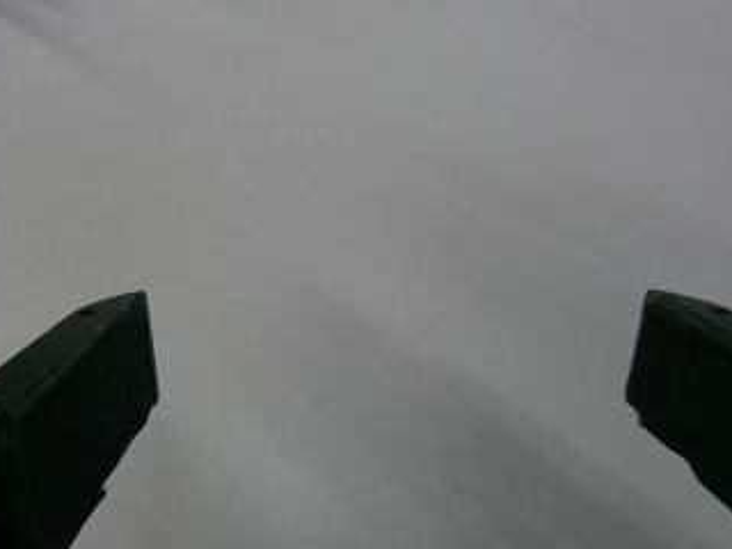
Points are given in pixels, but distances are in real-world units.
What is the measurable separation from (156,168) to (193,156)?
0.02 m

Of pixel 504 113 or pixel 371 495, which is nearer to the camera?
pixel 371 495

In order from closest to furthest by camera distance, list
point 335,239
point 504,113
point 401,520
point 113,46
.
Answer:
point 401,520
point 335,239
point 504,113
point 113,46

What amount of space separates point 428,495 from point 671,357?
0.07 metres

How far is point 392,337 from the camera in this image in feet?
0.51

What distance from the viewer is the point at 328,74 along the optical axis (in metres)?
0.23

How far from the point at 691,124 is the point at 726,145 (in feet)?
0.05

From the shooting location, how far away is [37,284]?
174 mm

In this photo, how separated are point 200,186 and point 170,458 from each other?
105mm

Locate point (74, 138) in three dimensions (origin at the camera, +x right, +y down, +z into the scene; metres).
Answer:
(-0.131, -0.061, 0.216)

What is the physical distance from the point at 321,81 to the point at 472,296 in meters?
0.13

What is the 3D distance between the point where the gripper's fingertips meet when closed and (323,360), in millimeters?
47

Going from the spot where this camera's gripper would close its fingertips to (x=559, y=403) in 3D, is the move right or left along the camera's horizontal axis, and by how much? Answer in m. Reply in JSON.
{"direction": "right", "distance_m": 0.050}

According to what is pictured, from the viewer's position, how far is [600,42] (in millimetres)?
226

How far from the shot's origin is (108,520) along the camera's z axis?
13.1 centimetres

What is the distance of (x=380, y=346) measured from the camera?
0.15m

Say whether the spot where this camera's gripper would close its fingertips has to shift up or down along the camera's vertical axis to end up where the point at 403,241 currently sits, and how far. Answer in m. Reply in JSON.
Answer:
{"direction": "up", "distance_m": 0.020}

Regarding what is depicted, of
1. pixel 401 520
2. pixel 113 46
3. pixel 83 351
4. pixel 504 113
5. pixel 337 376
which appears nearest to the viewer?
pixel 83 351

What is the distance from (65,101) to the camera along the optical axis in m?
0.23

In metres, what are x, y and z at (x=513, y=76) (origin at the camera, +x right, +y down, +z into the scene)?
(0.064, -0.086, 0.218)

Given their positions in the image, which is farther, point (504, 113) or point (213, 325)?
point (504, 113)

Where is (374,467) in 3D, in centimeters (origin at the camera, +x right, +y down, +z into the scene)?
(0.2, 5.3, 13.5)

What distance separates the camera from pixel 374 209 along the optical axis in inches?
7.23

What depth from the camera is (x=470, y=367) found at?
0.15 meters

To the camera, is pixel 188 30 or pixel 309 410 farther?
pixel 188 30

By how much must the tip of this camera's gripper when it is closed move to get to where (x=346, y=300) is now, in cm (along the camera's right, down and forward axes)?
(-1.0, 0.0, 5.1)
